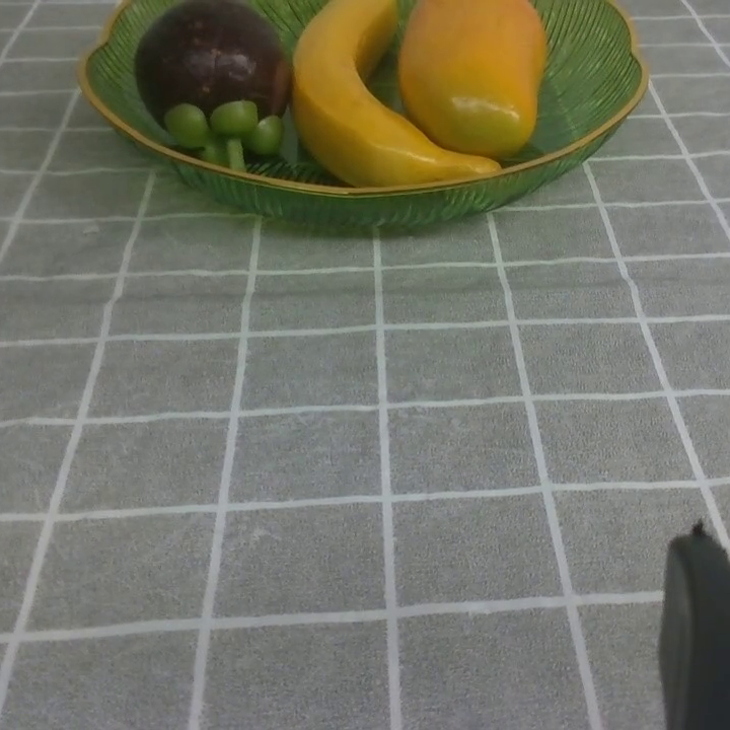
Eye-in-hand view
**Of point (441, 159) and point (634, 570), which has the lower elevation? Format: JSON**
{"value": "point (634, 570)"}

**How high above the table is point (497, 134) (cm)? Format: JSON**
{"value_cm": 3.1}

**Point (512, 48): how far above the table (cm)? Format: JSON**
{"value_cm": 4.9}

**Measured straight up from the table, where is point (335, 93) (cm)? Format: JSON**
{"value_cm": 3.7}

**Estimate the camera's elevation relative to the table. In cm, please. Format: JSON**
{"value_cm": 20.9}

